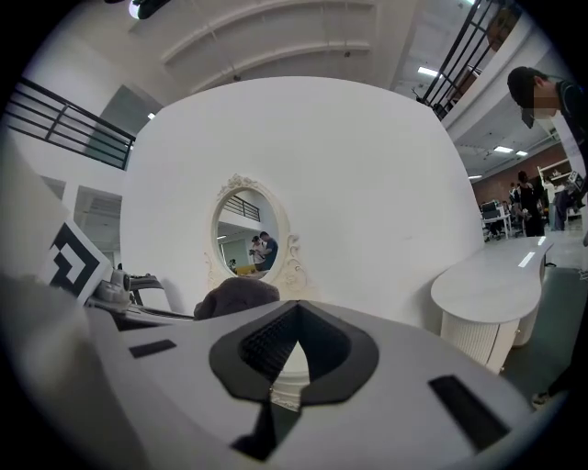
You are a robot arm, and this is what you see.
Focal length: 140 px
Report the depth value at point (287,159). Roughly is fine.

31 in

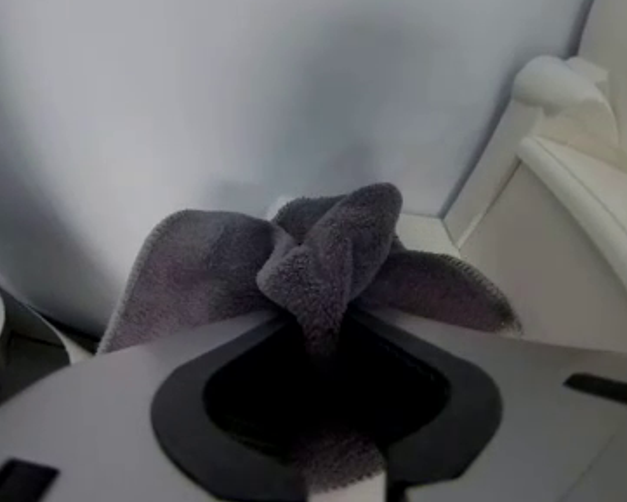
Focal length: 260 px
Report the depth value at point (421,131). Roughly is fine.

5 in

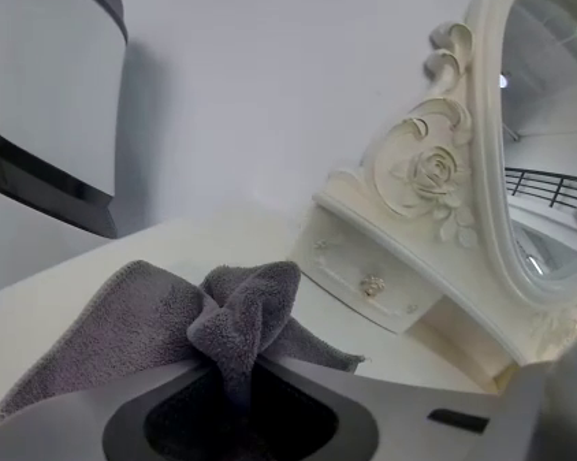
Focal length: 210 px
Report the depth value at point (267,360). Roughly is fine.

3 in

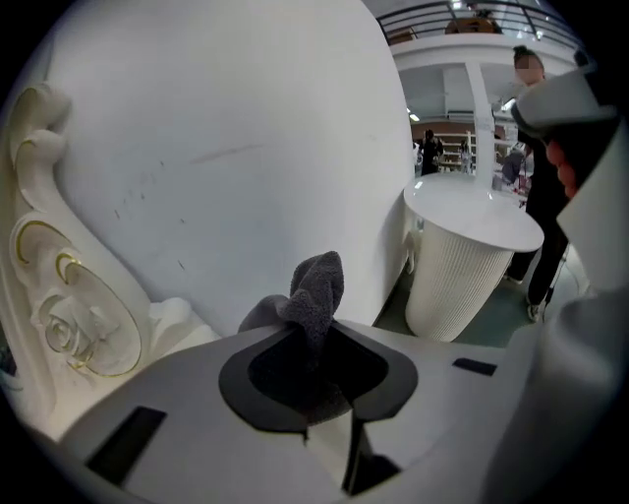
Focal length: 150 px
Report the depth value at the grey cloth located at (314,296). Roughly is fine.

4 in

